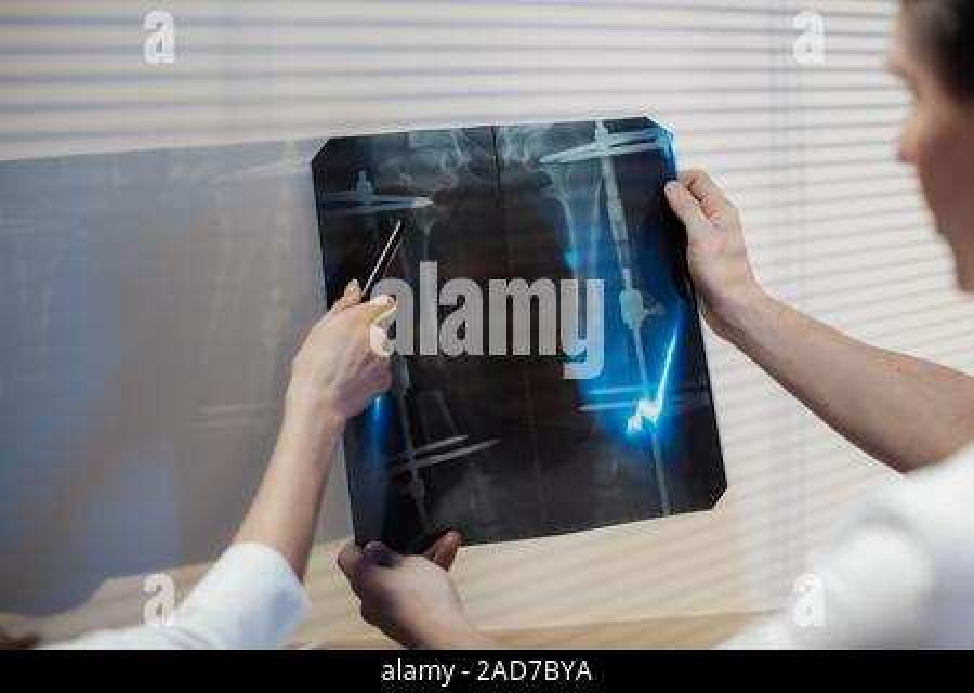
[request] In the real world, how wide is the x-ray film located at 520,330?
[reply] 0.35 m
